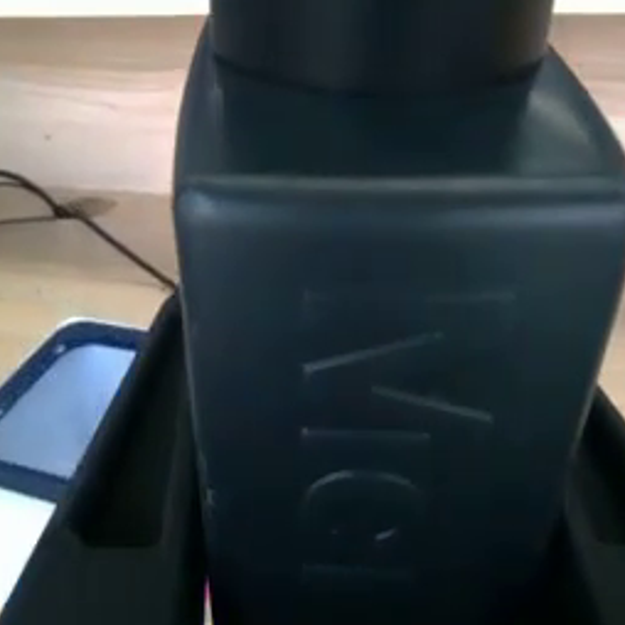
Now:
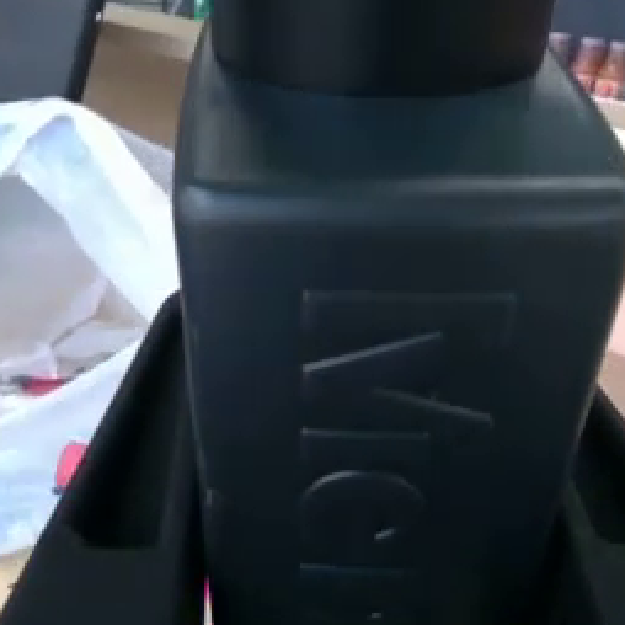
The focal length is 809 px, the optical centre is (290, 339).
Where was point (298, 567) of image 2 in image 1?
on the gripper
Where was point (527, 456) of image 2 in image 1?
on the gripper
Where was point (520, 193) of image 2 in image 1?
on the gripper
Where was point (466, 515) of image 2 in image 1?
on the gripper
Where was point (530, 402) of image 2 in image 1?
on the gripper
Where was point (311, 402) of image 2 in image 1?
on the gripper
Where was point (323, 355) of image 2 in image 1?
on the gripper
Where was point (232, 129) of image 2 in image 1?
on the gripper
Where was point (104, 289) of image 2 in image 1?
out of view
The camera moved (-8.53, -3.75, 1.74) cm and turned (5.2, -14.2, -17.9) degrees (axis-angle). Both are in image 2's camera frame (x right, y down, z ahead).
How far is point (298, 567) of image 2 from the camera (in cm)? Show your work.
Same point in image 1: it moves with the camera, so can't triangulate
Estimated depth ≈ 7.8 cm
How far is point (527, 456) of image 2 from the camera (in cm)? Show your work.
Same point in image 1: it moves with the camera, so can't triangulate
Estimated depth ≈ 6.9 cm
